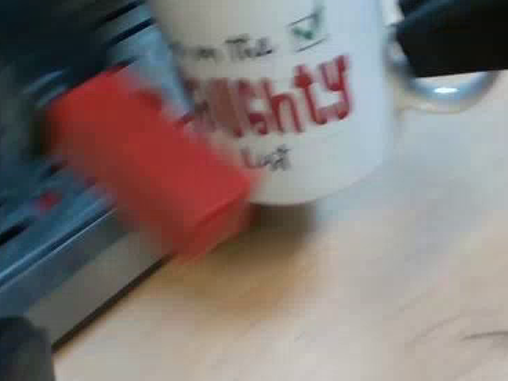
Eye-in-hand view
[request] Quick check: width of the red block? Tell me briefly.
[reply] Somewhere near 22 mm.
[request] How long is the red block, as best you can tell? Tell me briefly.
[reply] About 48 mm.
